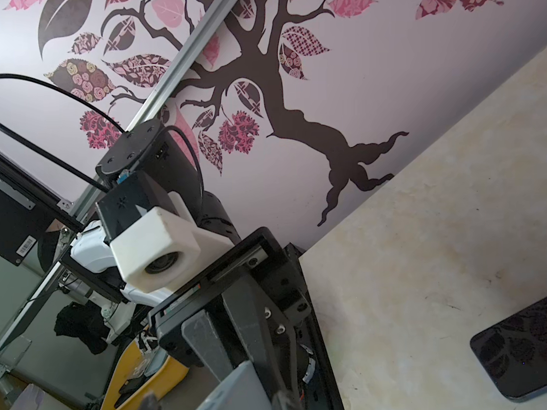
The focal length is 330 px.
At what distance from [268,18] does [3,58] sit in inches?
20.02

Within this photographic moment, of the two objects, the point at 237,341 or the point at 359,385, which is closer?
the point at 237,341

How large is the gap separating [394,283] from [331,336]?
124 mm

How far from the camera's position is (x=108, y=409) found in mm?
825

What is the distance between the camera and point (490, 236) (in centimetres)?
47.8

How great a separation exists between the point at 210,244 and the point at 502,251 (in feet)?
1.345

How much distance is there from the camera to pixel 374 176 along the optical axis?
2.535ft

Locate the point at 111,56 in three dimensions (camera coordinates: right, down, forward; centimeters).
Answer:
(-31.1, -26.5, 59.8)

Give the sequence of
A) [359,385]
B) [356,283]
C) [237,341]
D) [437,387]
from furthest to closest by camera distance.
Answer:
1. [356,283]
2. [359,385]
3. [437,387]
4. [237,341]

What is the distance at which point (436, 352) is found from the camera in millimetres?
425

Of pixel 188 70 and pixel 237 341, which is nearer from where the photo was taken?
pixel 237 341

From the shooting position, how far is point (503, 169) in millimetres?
532

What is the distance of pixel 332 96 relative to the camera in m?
0.692

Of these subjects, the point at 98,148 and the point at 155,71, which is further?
the point at 98,148

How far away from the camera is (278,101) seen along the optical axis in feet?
2.230

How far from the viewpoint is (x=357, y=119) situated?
2.351 feet

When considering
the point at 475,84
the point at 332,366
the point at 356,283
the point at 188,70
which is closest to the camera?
the point at 332,366

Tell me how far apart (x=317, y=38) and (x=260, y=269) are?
1.773 feet

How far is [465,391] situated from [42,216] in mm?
917

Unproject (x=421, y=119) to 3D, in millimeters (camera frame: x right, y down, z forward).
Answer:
(288, -158, 733)

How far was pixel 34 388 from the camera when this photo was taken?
3.749ft

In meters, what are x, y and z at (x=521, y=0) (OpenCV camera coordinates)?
(0.417, -0.327, 0.669)

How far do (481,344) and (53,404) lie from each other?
144.4 centimetres
